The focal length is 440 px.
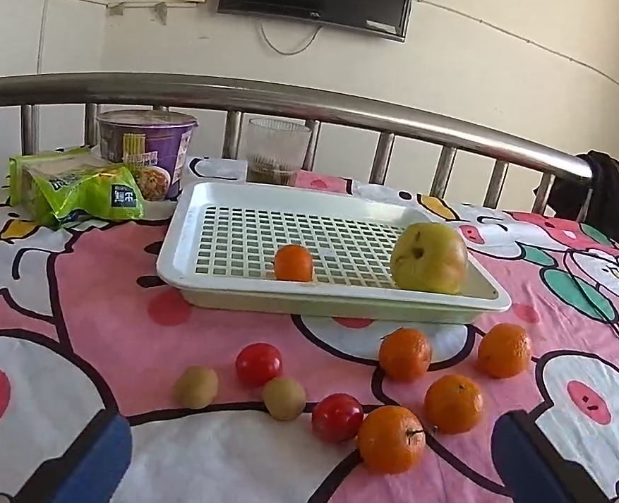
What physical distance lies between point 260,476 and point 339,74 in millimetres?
1750

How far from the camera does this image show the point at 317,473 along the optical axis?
217 mm

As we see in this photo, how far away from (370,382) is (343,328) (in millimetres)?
67

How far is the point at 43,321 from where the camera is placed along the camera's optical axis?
0.918 feet

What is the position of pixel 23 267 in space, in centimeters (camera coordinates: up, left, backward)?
(-0.9, 25.9, -33.2)

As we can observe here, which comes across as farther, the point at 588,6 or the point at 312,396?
the point at 588,6

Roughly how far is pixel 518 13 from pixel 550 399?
1.952 m

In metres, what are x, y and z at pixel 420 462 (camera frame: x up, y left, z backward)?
(-0.127, -0.068, -0.234)

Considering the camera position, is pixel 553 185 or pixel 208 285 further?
pixel 553 185

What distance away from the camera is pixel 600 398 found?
1.030 ft

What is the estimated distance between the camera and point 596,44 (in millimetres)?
1674

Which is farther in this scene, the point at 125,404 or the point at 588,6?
the point at 588,6

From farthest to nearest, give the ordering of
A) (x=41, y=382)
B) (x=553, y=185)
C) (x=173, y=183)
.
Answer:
1. (x=553, y=185)
2. (x=173, y=183)
3. (x=41, y=382)

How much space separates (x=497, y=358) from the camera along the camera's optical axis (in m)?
0.311

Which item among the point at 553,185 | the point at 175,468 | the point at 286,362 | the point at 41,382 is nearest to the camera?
the point at 175,468

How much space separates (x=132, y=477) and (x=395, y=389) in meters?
0.187

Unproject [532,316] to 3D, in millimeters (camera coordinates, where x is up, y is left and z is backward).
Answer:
(-68, -249, -435)

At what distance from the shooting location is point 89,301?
0.314 metres

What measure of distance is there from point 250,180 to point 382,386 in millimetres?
376

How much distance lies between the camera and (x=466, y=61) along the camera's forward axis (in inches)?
67.61

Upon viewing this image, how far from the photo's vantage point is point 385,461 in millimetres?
211

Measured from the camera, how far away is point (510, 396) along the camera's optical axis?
0.305m
